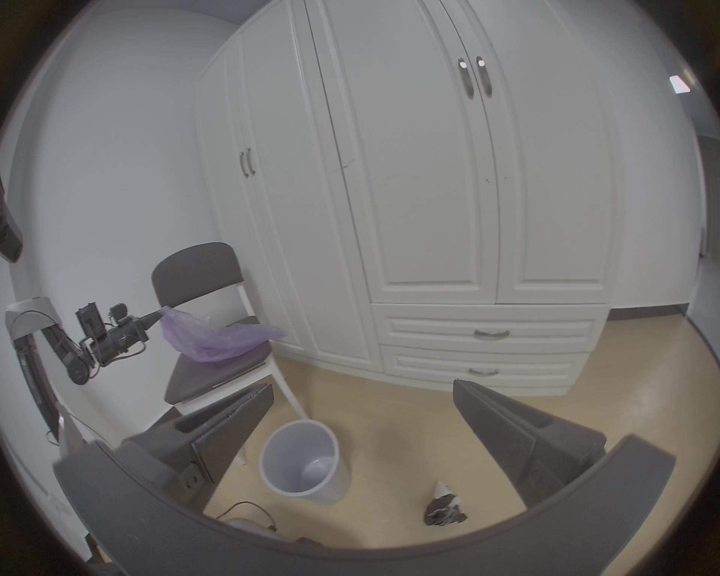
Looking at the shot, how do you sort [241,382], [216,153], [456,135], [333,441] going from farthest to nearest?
[216,153], [241,382], [333,441], [456,135]

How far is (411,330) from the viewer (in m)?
0.64

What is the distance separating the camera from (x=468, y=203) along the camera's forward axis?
1.361 feet

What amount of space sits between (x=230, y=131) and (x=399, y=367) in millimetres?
1227

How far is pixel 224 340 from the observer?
501 mm

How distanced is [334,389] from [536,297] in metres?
0.90

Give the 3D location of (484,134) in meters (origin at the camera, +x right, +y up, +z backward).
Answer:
(0.289, 0.357, -0.323)

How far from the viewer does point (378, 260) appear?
1.916ft

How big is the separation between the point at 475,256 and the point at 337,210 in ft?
1.37

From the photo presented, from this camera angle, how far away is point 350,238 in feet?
1.94

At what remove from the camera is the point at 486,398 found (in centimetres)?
6.5

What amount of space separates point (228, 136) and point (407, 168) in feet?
2.54

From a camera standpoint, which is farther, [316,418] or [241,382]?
[316,418]

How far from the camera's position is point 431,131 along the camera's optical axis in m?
0.37

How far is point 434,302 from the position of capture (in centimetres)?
56.7

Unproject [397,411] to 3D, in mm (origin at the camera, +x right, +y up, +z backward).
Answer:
(153, -498, -705)

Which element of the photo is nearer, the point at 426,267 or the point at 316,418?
the point at 426,267

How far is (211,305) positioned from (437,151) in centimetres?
133.0

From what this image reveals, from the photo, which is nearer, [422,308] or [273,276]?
[422,308]

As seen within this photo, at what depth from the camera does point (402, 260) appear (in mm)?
555

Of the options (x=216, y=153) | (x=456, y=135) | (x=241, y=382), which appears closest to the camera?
(x=456, y=135)

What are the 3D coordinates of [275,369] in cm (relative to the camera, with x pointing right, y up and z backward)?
(-27.1, -25.9, -56.8)

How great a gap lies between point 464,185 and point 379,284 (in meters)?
0.37
